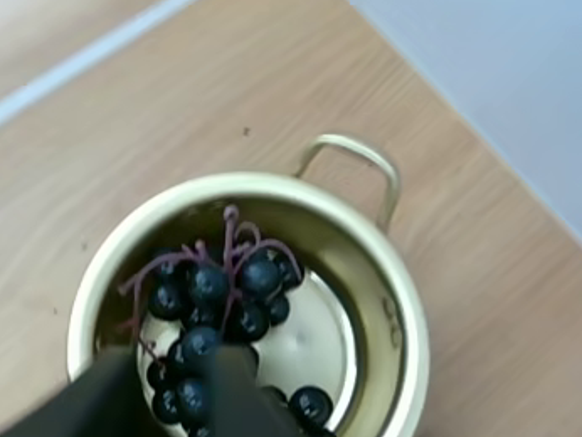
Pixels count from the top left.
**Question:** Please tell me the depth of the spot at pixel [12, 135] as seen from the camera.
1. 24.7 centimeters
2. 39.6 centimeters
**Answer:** 2

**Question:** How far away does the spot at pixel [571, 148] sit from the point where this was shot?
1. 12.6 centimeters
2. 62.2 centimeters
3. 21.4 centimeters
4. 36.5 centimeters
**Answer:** 4

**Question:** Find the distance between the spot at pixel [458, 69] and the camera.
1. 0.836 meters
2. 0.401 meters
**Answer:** 2

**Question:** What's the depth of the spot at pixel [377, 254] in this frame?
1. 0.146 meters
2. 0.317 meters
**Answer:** 2

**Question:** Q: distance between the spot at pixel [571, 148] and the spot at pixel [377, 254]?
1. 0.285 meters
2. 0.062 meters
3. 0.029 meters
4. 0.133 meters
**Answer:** 4

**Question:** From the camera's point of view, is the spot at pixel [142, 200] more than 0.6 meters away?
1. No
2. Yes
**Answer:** 1

